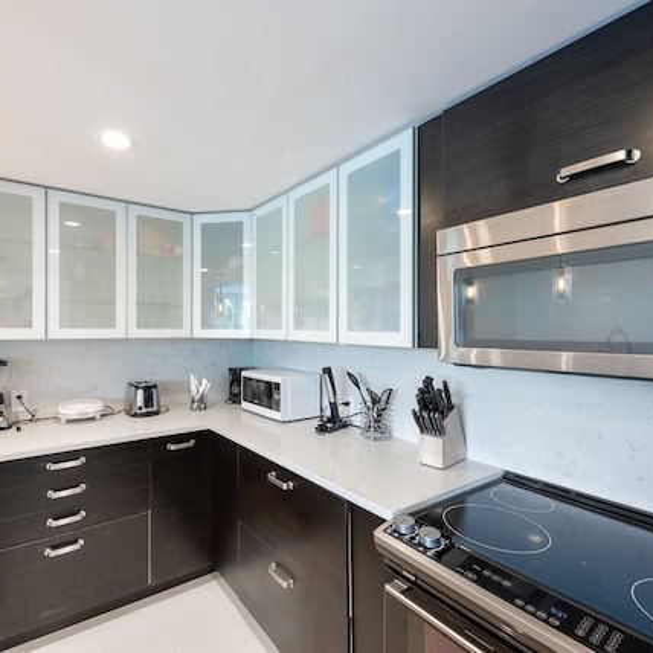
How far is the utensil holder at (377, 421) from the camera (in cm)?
194.2
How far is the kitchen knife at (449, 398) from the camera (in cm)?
163.9
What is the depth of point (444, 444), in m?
1.560
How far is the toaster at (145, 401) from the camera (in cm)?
242.6
